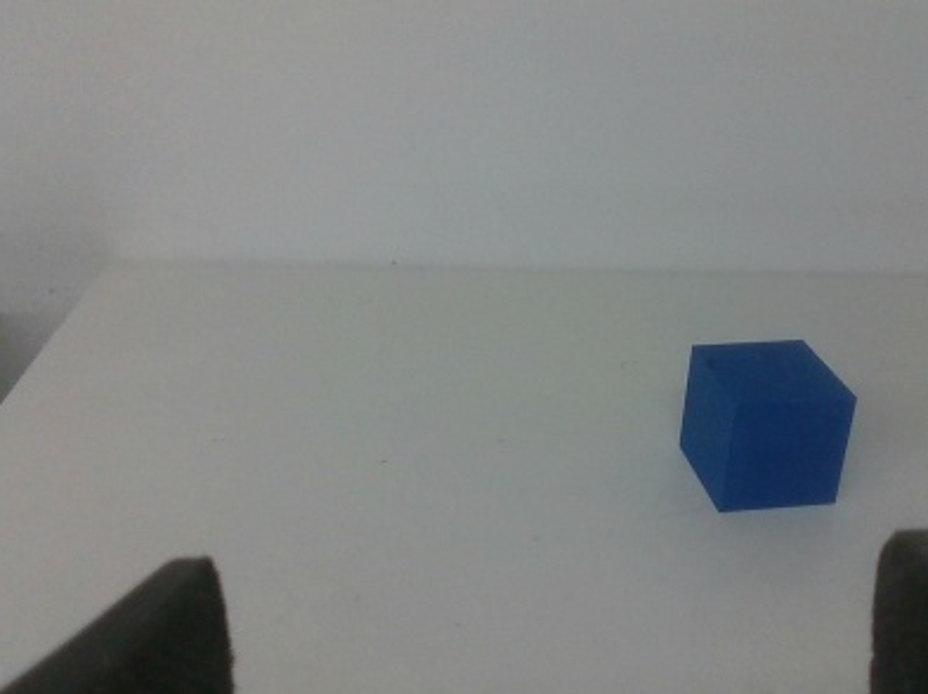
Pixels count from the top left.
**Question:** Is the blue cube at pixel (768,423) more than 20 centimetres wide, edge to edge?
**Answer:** no

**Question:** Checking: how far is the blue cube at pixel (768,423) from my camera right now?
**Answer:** 16.6 inches

